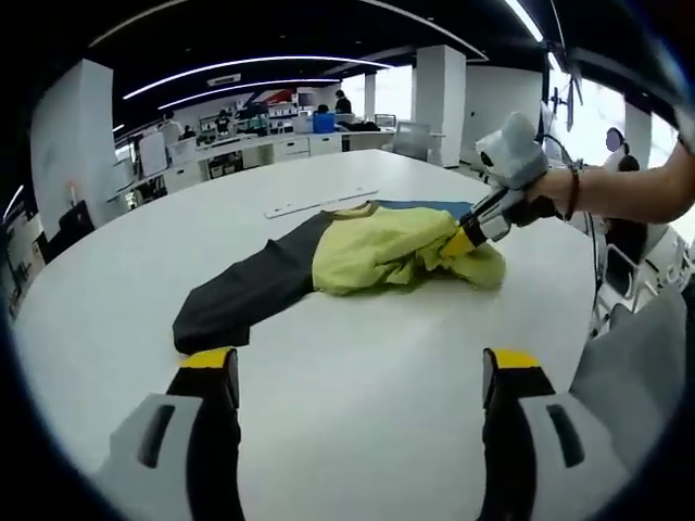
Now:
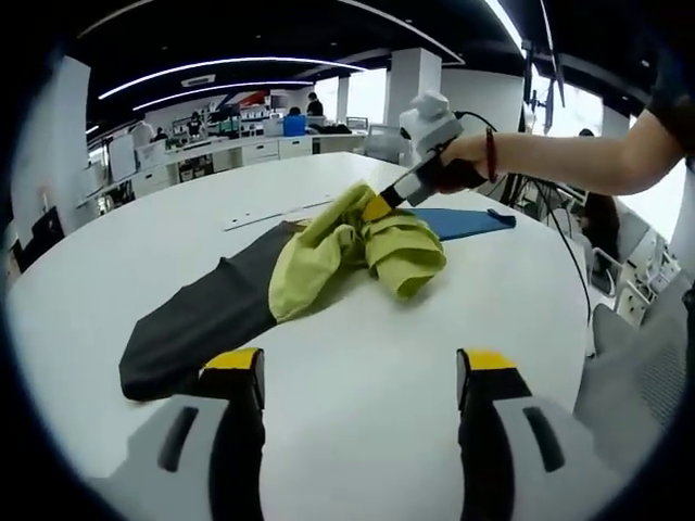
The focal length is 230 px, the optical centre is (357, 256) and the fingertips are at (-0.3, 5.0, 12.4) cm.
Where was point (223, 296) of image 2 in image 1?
[269, 271]
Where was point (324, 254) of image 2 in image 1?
[368, 244]
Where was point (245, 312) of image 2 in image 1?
[290, 283]
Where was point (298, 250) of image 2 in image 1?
[339, 236]
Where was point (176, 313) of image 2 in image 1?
[227, 283]
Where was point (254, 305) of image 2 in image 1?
[298, 278]
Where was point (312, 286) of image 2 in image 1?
[356, 268]
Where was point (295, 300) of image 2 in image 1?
[339, 278]
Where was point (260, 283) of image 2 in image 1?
[303, 261]
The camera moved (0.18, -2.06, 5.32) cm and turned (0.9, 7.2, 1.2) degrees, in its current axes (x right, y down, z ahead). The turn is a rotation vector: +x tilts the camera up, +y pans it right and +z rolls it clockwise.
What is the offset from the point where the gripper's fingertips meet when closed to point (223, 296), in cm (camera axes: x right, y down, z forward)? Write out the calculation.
Match in image 1: (269, 271)
Lens distortion: too large to triangulate
Estimated depth ≈ 23.9 cm
Right of the camera ≈ -16.2 cm
Down from the camera ≈ 4.8 cm
From the fingertips = (right, down, depth) - fingertips = (-16.2, 4.8, 23.9) - (-0.3, 5.0, 12.4) = (-15.9, -0.2, 11.5) cm
Between the fingers? no
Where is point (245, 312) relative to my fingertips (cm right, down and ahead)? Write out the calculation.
Match in image 1: (290, 283)
Lens distortion: too large to triangulate
Estimated depth ≈ 22.5 cm
Right of the camera ≈ -12.2 cm
Down from the camera ≈ 6.0 cm
From the fingertips = (right, down, depth) - fingertips = (-12.2, 6.0, 22.5) - (-0.3, 5.0, 12.4) = (-11.9, 1.0, 10.1) cm
Between the fingers? no
